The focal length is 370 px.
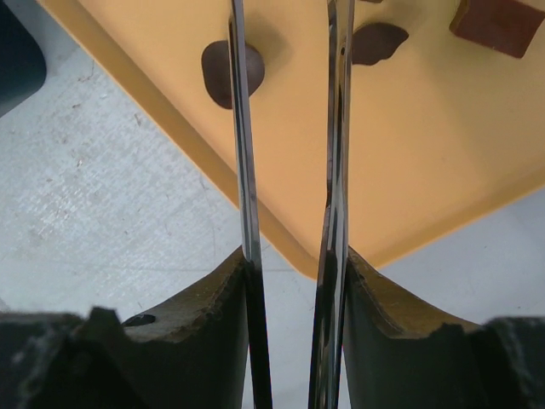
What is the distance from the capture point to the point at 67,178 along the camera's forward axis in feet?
0.839

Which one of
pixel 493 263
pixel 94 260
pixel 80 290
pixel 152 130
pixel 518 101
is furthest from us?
pixel 80 290

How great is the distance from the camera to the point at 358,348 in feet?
0.316

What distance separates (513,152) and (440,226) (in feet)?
0.201

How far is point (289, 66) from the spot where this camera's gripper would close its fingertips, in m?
0.104

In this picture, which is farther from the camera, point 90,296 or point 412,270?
point 90,296

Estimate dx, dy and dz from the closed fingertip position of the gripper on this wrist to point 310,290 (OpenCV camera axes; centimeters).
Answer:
(2.1, 4.8, 13.5)

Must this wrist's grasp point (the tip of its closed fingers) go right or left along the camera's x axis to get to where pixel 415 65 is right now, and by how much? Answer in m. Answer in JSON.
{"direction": "right", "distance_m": 0.067}

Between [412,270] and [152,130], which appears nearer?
[152,130]

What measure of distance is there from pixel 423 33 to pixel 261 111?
9.4 cm

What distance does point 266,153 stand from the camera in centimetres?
22.6

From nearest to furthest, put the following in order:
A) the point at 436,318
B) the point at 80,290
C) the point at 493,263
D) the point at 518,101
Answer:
the point at 436,318, the point at 518,101, the point at 493,263, the point at 80,290

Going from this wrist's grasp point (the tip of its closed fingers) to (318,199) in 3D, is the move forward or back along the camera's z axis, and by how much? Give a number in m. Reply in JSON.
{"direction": "forward", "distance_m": 0.089}

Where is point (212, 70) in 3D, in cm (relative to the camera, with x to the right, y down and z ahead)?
(-3.0, -6.7, 18.6)

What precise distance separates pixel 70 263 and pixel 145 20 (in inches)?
7.90

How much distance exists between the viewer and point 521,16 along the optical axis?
0.158m

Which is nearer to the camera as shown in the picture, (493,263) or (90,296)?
(493,263)

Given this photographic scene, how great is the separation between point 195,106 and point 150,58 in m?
0.034

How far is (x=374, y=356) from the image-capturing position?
0.075 meters

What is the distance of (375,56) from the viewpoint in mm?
178

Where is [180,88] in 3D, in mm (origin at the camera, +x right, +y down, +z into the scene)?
(-52, -66, 211)

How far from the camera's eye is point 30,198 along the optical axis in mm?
269

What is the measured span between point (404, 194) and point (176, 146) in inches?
5.62

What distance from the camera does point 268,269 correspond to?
279mm

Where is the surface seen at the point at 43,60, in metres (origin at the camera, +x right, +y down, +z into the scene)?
(-0.129, -0.081, 0.214)

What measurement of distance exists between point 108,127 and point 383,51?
167 millimetres

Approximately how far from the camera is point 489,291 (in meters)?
0.265
